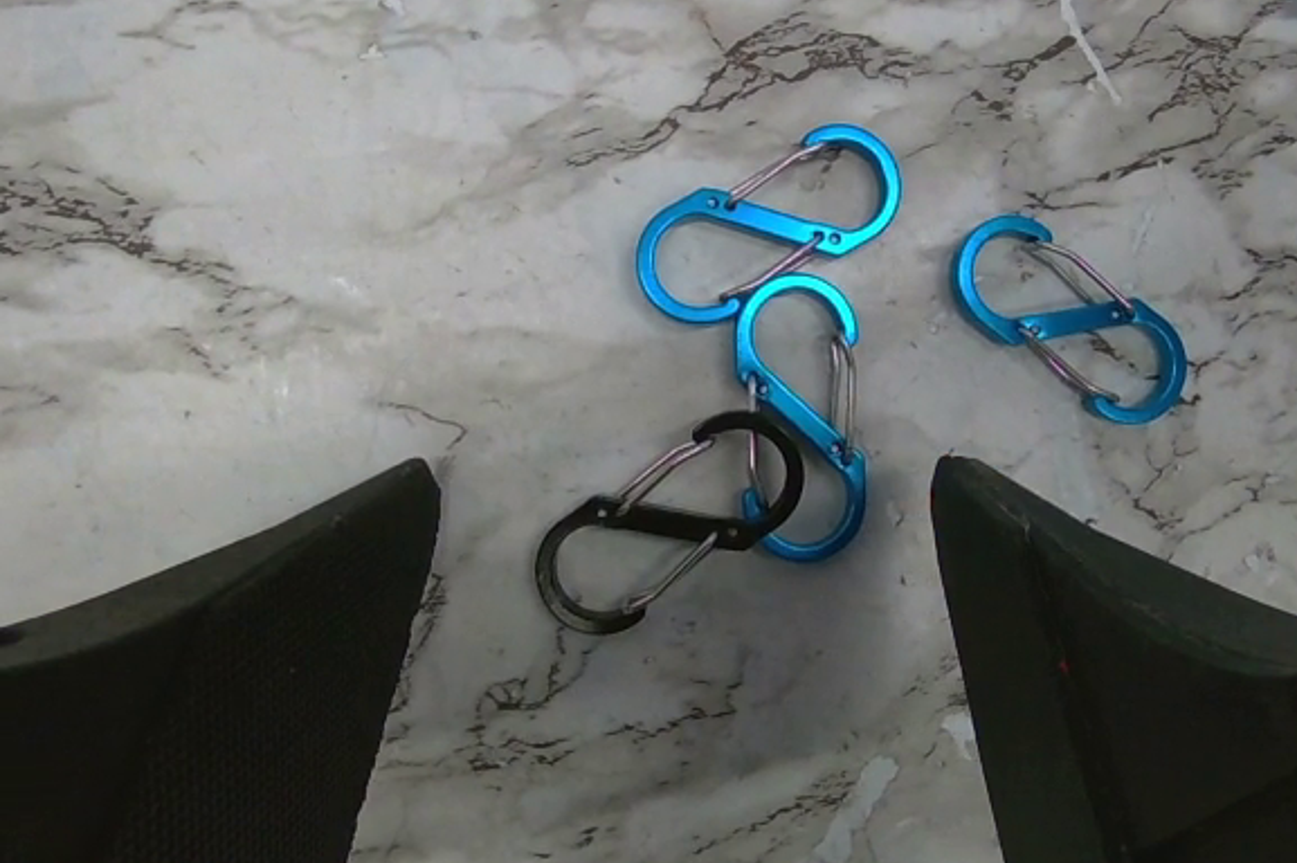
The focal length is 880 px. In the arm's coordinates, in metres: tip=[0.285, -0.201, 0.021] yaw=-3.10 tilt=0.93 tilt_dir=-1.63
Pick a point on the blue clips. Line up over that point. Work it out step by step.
Blue clips: at (772, 223)
Going straight down, the gripper lands at: (680, 475)
Offset right in the image ≈ 0.016 m
Offset up in the image ≈ 0.044 m
Image right, in the arm's axes = (cos(yaw), sin(yaw)) = (cos(-3.10), sin(-3.10)) = (-0.999, -0.042)
Image up, in the arm's axes = (-sin(yaw), cos(yaw)) = (0.042, -0.999)
Move = offset right * image right + offset up * image up = 0.016 * (-0.999, -0.042) + 0.044 * (0.042, -0.999) = (-0.014, -0.045) m
Goal = tip + move = (0.285, -0.201) + (-0.014, -0.045) = (0.271, -0.246) m
Distance to move = sqrt((-0.014)^2 + (-0.045)^2) = 0.047 m
Lined up before moving (within 0.02 m)? 0.047 >= 0.02, so no
